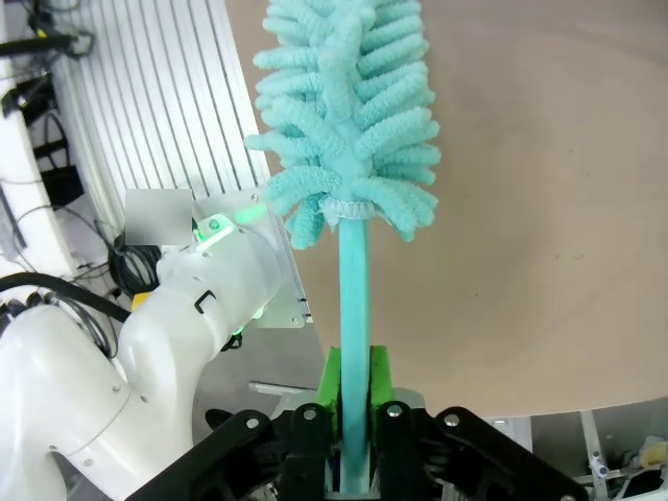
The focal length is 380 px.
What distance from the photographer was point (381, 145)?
11.0 cm

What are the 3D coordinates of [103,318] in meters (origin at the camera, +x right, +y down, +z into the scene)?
(-0.446, 0.114, 0.636)

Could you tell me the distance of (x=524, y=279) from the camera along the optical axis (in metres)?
0.327

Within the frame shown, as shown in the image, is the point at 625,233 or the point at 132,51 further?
the point at 132,51

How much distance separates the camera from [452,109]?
0.915 feet

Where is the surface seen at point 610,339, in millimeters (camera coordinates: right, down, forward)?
(301, 86, 324)

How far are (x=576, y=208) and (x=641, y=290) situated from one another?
0.125 metres

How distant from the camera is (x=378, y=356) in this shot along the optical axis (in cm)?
13.2

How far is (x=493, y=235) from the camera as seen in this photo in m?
0.318

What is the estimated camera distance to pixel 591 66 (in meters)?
0.223

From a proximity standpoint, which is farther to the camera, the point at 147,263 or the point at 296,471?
the point at 147,263

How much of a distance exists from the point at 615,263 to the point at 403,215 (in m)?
0.305

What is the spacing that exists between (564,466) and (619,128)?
81.50 inches

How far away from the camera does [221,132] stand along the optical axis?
1.618 ft

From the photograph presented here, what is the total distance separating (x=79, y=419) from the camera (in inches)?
10.25

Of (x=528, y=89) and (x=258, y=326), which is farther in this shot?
(x=258, y=326)

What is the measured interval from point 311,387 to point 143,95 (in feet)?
5.116

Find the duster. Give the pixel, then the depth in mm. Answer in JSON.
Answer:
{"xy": [344, 116], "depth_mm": 110}
